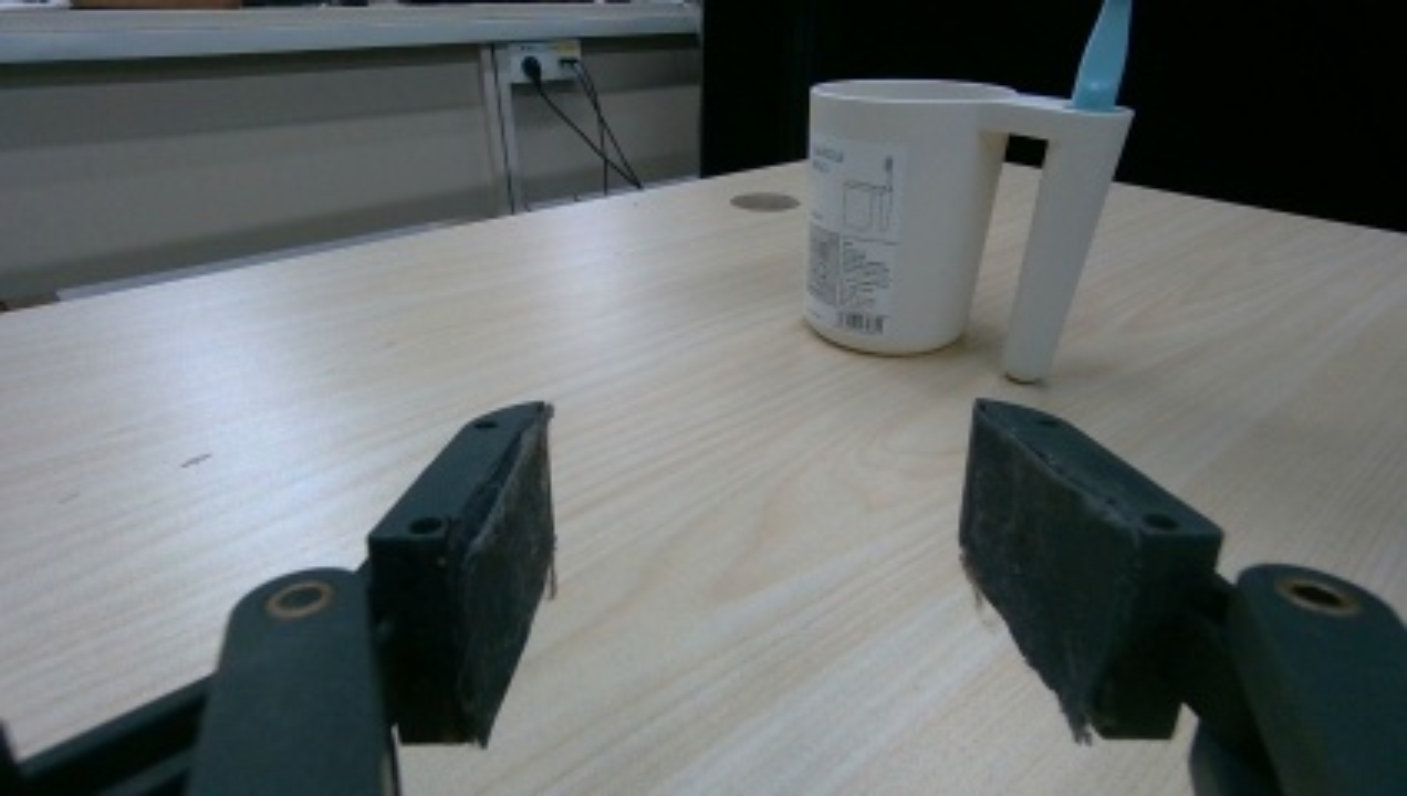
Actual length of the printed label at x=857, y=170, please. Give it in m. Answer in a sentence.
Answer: Measured end to end, the printed label at x=857, y=170 is approximately 0.070 metres.
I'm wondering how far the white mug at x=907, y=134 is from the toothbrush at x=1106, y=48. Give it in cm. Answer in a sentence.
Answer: Going straight from the toothbrush at x=1106, y=48 to the white mug at x=907, y=134 covers 6.3 centimetres.
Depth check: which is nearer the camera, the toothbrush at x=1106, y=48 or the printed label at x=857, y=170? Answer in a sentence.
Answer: The nearer to the camera, of the toothbrush at x=1106, y=48 and the printed label at x=857, y=170, is the toothbrush.
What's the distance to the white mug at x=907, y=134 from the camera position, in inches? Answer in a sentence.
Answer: The white mug at x=907, y=134 lies at roughly 9.7 inches from the camera.
